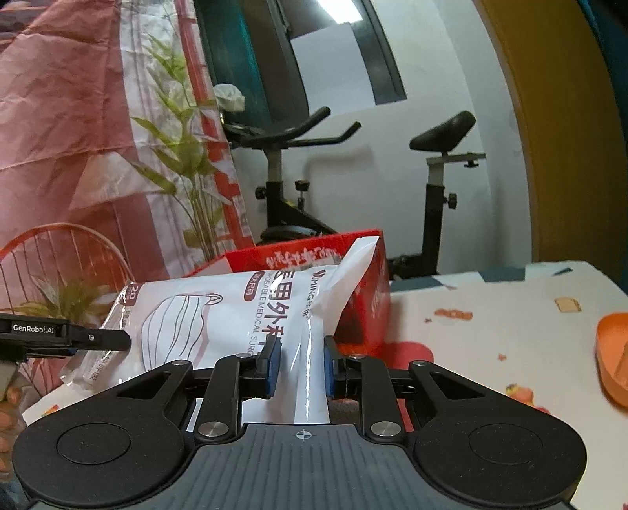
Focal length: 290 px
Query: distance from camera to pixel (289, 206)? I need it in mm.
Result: 1088 mm.
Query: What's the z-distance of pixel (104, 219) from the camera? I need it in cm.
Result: 56.2 cm.
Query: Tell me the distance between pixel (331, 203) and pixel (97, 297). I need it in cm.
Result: 104.3 cm.
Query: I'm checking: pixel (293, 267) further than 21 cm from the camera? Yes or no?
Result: Yes.
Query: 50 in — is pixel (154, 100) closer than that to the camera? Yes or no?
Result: Yes.
